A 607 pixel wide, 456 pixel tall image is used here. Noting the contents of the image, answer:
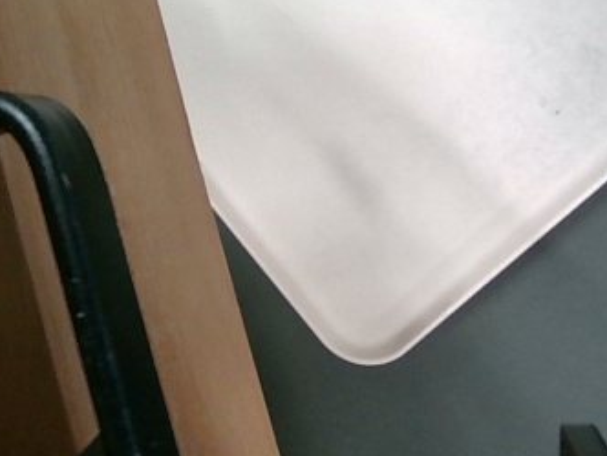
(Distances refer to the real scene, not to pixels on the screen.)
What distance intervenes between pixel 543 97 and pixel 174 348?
9.39 inches

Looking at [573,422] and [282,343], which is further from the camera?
[282,343]

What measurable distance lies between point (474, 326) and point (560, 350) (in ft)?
0.15

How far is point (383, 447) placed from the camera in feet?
1.35

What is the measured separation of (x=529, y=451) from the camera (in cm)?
37.7

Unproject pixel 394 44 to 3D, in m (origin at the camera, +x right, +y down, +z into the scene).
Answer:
(0.049, -0.100, 0.376)

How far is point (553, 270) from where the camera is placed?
1.180ft

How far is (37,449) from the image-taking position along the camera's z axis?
151 millimetres

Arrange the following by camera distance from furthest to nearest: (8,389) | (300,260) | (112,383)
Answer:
(300,260)
(8,389)
(112,383)

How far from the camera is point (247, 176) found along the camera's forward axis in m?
0.42

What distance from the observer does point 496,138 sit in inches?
14.22

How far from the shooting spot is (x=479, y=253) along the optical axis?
37.2 centimetres

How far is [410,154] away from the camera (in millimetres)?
380

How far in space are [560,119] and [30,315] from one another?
27.8 cm

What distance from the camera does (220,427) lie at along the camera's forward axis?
0.21m

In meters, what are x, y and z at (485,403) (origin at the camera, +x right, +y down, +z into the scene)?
(0.101, 0.097, 0.383)

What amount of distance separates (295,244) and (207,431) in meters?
0.22

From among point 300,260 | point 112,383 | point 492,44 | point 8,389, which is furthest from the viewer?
point 300,260

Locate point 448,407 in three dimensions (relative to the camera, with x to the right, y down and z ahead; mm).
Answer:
(82, 100, 392)

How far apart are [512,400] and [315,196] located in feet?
0.52

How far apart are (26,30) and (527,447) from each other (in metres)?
0.32

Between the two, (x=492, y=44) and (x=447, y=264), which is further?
(x=447, y=264)

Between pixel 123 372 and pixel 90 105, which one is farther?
pixel 90 105
